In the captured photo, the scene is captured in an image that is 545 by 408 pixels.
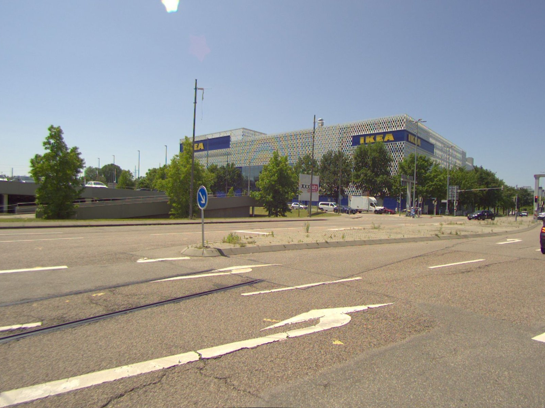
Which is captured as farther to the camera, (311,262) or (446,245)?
(446,245)

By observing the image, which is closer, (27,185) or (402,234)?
(402,234)

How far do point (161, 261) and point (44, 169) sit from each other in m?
21.4

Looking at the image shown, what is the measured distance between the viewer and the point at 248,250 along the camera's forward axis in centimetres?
971

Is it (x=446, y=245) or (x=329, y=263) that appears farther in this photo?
(x=446, y=245)

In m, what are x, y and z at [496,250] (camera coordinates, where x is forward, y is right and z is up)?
(11.65, 7.59, -1.52)

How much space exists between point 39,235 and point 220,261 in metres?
8.56

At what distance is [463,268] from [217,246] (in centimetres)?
636

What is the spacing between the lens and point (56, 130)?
23942 millimetres

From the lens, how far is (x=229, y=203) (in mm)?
40668

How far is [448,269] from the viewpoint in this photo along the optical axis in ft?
26.1

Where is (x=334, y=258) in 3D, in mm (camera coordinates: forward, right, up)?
(8897, 1634, -1394)

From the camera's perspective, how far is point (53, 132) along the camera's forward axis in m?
23.9

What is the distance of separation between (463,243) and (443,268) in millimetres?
6199

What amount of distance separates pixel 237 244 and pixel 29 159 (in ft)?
70.4

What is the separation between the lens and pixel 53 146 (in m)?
24.6

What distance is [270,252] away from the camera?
31.6ft

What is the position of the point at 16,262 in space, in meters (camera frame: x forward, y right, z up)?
(7.05, -5.53, -1.23)

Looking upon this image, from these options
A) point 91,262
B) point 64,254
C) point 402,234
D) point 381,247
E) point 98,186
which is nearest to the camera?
point 91,262

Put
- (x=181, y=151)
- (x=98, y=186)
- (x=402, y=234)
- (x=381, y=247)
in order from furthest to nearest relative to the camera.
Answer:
(x=98, y=186), (x=181, y=151), (x=402, y=234), (x=381, y=247)

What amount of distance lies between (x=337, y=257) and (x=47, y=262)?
6.92 metres

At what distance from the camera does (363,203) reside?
65.4 meters

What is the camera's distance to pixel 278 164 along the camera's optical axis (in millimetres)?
41373
